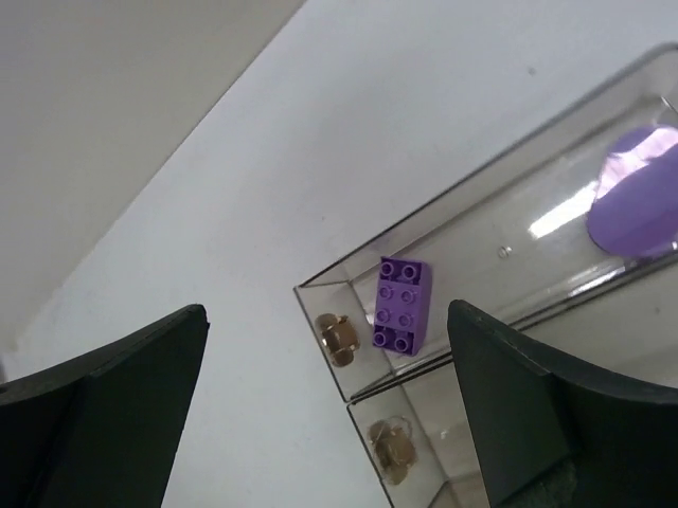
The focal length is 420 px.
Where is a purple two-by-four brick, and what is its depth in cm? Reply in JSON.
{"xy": [404, 290], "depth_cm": 27.2}
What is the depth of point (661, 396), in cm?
6.5
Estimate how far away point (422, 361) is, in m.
0.291
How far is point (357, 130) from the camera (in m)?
0.316
